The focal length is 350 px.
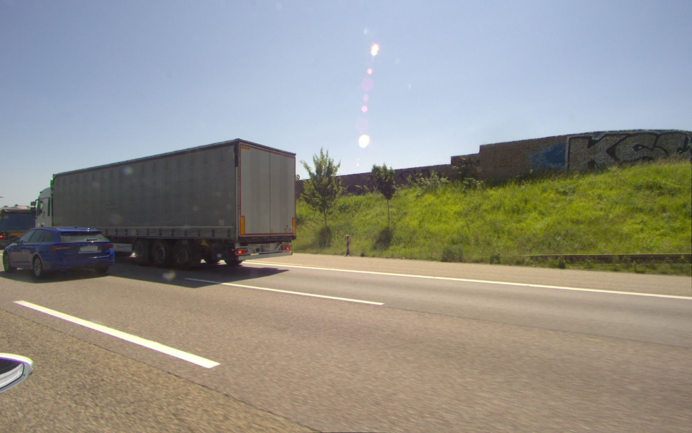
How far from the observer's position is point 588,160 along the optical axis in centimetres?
2049

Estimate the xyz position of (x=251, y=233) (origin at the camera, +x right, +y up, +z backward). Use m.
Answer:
(-2.88, -0.30, -10.68)

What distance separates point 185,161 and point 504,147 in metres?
19.5

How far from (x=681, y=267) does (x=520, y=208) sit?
26.4 ft

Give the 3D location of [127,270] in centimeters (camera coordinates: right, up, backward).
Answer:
(-742, -153, -1199)

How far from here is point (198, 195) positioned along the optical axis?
11.5 metres

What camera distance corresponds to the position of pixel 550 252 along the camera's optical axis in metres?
15.4

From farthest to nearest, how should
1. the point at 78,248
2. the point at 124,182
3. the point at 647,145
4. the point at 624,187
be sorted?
the point at 647,145 > the point at 624,187 > the point at 124,182 > the point at 78,248

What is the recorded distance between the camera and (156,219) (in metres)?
12.8

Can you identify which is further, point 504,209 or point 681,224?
point 504,209

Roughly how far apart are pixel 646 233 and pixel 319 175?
17689 mm

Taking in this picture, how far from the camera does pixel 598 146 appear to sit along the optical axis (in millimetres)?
20301

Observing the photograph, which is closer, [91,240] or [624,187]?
[91,240]

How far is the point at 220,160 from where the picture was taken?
1089 centimetres

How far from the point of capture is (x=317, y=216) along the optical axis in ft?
94.0

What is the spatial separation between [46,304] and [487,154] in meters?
23.5

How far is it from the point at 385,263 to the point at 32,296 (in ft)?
35.2

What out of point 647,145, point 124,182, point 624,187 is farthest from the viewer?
point 647,145

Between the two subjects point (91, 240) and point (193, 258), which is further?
point (193, 258)

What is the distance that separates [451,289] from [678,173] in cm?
1652

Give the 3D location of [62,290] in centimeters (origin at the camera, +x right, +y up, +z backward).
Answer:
(-667, -151, -832)

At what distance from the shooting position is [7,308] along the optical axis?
21.0ft

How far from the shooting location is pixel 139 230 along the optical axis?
13.3m
